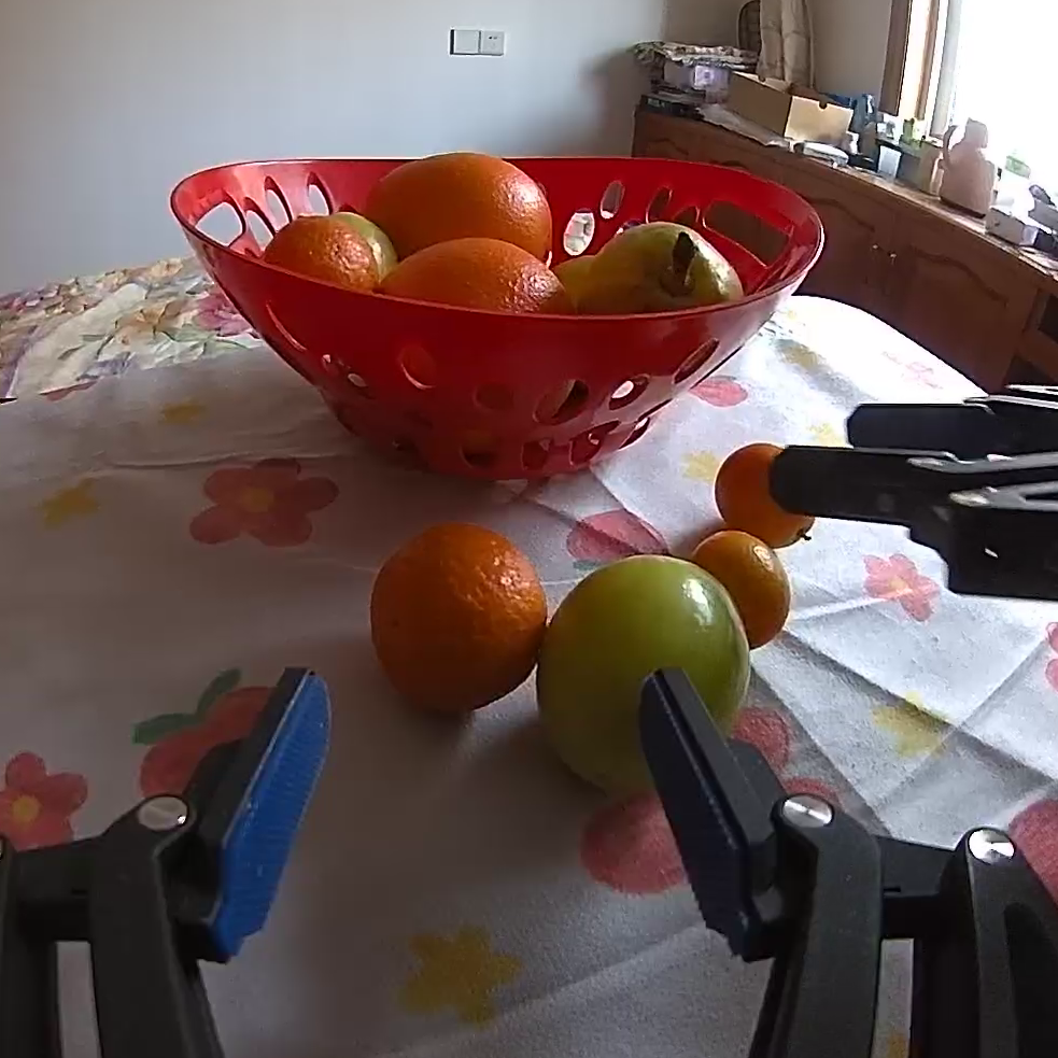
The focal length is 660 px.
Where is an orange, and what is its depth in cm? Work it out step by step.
Location: (459, 603)
Edge pixels: (417, 536), (498, 698)
Size in the image = √((498 − 417)² + (698 − 536)²) = 181 px
Actual size ≈ 4.2 cm
Depth = focal length × actual size / size in the image = 660 × 4.2 / 181 = 15.3 cm
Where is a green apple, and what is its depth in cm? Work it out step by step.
Location: (638, 617)
Edge pixels: (546, 732), (732, 603)
Size in the image = √((732 − 546)² + (732 − 603)²) = 226 px
Actual size ≈ 4.9 cm
Depth = focal length × actual size / size in the image = 660 × 4.9 / 226 = 14.3 cm
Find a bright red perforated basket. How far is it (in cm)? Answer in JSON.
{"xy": [452, 389], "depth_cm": 17.4}
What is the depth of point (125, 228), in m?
1.64
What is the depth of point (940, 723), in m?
0.16
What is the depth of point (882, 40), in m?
1.27
